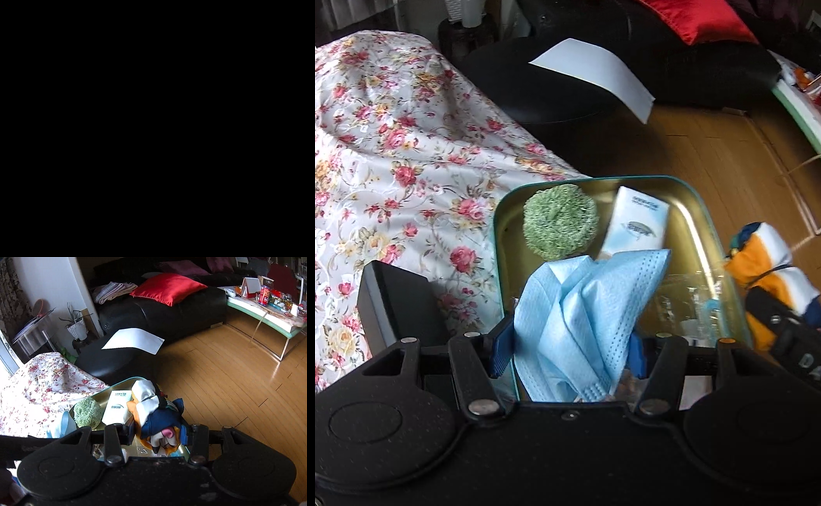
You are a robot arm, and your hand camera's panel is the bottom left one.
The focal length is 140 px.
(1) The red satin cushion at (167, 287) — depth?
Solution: About 794mm
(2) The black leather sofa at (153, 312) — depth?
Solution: About 784mm
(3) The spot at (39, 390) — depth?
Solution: About 370mm
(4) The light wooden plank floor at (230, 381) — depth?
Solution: About 718mm
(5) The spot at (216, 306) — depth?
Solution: About 930mm
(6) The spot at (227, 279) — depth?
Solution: About 1406mm
